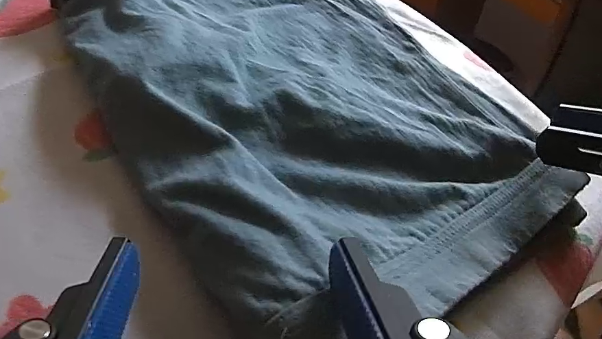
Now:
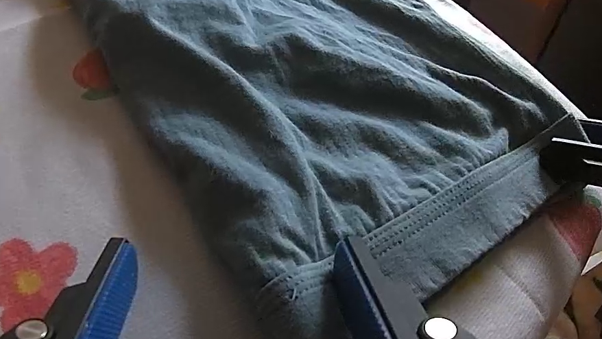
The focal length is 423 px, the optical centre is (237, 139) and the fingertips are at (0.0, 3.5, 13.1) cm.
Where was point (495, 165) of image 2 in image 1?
[482, 206]
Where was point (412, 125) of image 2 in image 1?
[400, 175]
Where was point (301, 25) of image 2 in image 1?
[292, 78]
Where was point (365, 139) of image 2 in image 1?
[354, 191]
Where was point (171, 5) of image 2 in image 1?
[166, 67]
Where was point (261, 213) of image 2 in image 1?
[256, 260]
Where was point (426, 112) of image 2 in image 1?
[414, 162]
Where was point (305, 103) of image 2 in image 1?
[295, 161]
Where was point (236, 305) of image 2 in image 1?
out of view
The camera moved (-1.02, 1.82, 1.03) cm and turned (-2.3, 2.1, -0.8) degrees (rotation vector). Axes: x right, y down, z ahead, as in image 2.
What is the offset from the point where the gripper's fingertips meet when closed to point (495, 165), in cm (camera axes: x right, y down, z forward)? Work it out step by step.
Same point in image 1: (482, 206)
Lens distortion: too large to triangulate
Estimated depth: about 15.5 cm
Right of the camera: about 11.0 cm
Down from the camera: about 1.1 cm
From the fingertips = (right, down, depth) - fingertips = (11.0, 1.1, 15.5) - (0.0, 3.5, 13.1) = (11.0, -2.4, 2.4) cm
Would closing now pinch that exact spot? no
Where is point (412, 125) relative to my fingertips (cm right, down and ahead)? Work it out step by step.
Same point in image 1: (400, 175)
Lens distortion: too large to triangulate
Estimated depth: about 17.4 cm
Right of the camera: about 7.7 cm
Down from the camera: about -0.6 cm
From the fingertips = (right, down, depth) - fingertips = (7.7, -0.6, 17.4) - (0.0, 3.5, 13.1) = (7.7, -4.1, 4.3) cm
Would closing now pinch that exact spot? no
